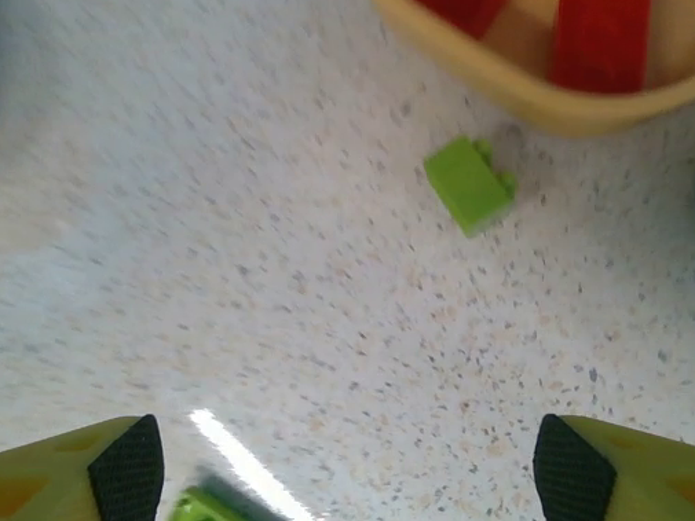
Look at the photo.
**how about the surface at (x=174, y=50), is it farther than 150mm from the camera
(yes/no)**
yes

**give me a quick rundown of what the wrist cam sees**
A pale speckled surface with a small green toy brick lying on it, and a tan container at the top right with red pieces inside. Another green piece is partly in view at the bottom left, near a bright streak of reflected light. Two gripper fingers with dark pads show at the lower corners.

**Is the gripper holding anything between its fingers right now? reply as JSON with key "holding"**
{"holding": false}

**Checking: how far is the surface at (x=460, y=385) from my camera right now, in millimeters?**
225mm

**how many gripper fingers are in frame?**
Two fingers

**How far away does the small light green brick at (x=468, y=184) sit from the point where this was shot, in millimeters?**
200mm

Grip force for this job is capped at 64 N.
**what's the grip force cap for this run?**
The grip force cap is 64 N.

